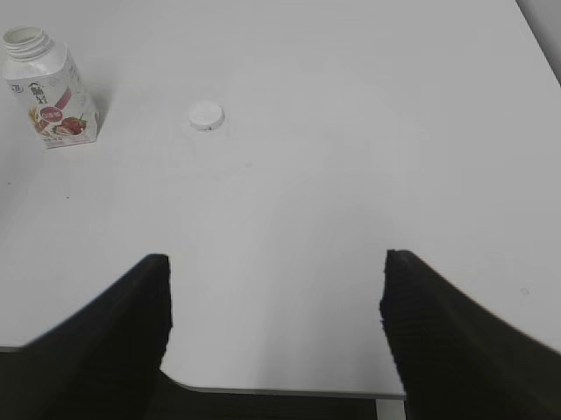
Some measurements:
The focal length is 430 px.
> Facing the lens head-on, would the bottle at pixel (41, 74) be off to your right or left?
Right
> If tape were laid horizontally from the left edge of the picture, which would it reach using less tape, the white cap at pixel (207, 115) or the bottle at pixel (41, 74)?
The bottle
